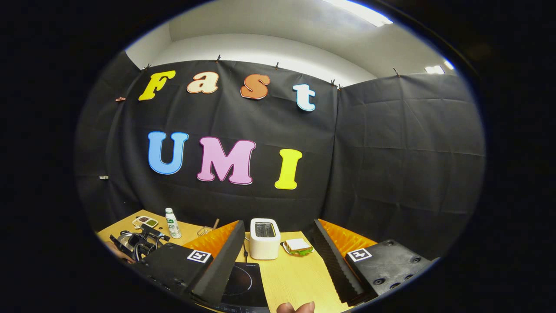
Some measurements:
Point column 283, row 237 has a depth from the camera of 0.717m.
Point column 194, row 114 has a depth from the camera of 0.833m.
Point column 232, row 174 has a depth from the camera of 0.899m.
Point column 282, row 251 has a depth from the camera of 0.564m.
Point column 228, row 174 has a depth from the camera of 0.896m.
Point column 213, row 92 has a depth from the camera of 0.884m.
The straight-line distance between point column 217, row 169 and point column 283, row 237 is 0.643m.
